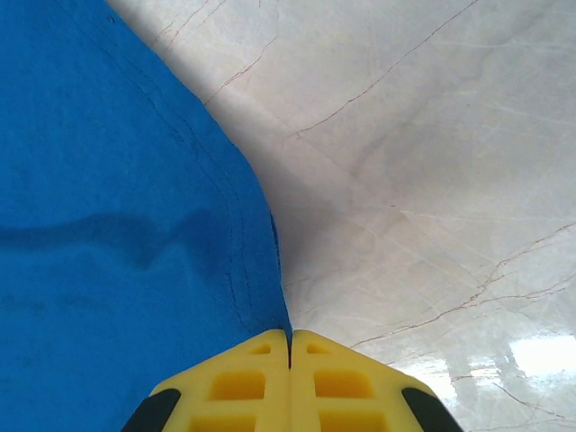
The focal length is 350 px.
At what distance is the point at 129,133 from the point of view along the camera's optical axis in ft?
0.529

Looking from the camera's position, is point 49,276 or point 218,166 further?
point 49,276

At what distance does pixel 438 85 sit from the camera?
4.59 inches

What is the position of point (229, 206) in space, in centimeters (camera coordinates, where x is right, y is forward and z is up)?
(-2.3, 15.1, 0.5)

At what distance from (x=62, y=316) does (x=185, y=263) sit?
0.306 feet

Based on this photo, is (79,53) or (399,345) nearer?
(399,345)

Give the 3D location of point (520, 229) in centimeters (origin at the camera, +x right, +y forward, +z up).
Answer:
(7.8, 11.5, -0.4)

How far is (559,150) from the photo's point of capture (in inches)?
4.26

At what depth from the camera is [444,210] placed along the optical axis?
0.402ft

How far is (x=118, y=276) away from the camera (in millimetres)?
177

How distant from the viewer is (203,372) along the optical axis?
0.070 m

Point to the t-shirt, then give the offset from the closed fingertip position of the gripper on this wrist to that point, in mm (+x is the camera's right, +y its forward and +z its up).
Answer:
(134, 224), offset (-73, 76, 32)

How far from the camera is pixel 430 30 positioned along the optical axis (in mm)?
115

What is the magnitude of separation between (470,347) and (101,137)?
0.180 metres

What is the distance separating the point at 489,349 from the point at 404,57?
107mm

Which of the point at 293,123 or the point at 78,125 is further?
the point at 78,125

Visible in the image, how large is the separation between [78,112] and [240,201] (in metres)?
0.094

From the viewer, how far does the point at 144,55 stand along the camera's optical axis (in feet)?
0.497
